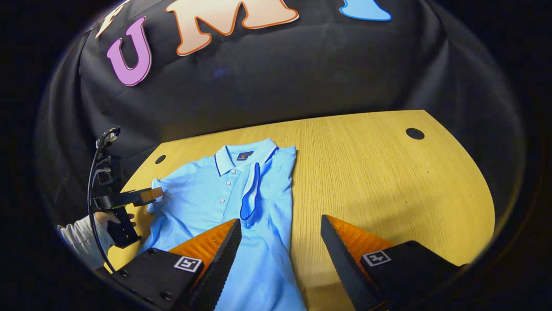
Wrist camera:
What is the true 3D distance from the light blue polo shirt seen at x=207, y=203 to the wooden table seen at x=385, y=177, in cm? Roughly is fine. About 36 centimeters.
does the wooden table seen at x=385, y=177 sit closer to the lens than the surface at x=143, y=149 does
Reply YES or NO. YES.
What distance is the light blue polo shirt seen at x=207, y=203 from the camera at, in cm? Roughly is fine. About 31 centimeters.
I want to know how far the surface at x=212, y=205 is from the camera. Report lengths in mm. About 300 millimeters.
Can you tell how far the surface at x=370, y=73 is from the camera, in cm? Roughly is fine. About 36 centimeters.
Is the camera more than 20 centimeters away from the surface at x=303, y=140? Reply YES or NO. YES.
